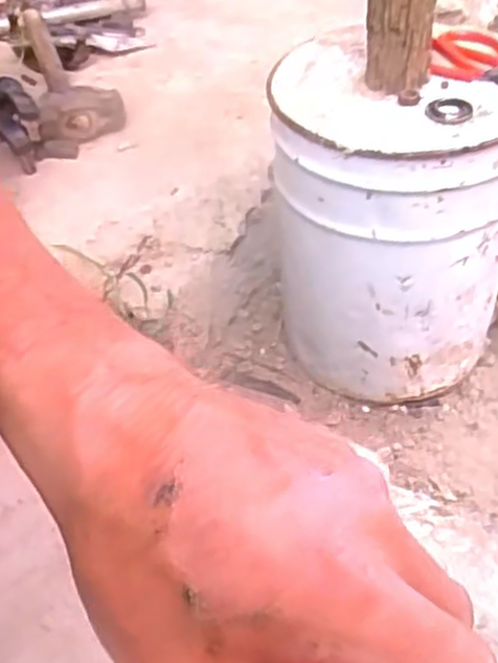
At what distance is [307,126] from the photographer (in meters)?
0.736

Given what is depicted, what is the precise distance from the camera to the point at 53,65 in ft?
3.855

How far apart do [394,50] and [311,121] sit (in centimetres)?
10.6

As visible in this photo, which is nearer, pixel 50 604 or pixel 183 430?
pixel 183 430

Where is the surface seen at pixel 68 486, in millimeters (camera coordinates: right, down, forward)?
(-49, 42, 200)

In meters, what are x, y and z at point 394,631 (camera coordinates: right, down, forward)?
(0.036, 0.074, 0.178)

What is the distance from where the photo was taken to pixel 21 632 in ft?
1.926

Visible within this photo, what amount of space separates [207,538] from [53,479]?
0.159 ft

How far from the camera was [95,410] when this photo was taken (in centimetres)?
20.7

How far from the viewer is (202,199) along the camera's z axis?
1.015 m

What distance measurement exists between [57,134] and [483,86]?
2.061 ft

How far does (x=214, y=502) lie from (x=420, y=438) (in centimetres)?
77.5

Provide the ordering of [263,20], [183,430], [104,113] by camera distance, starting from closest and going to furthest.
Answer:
[183,430] → [104,113] → [263,20]

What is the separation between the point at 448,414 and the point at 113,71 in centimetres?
81.6

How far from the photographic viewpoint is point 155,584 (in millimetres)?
185

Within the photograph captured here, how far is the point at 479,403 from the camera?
967 millimetres

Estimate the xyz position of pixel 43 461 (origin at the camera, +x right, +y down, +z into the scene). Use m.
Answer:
(-0.057, 0.036, 0.205)

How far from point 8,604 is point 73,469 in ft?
1.544

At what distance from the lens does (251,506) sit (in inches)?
7.40

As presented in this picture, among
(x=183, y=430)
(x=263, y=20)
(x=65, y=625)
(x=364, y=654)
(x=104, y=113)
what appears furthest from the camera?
(x=263, y=20)

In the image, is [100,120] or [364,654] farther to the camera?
[100,120]

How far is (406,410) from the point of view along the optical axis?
0.949 m

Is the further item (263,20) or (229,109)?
(263,20)
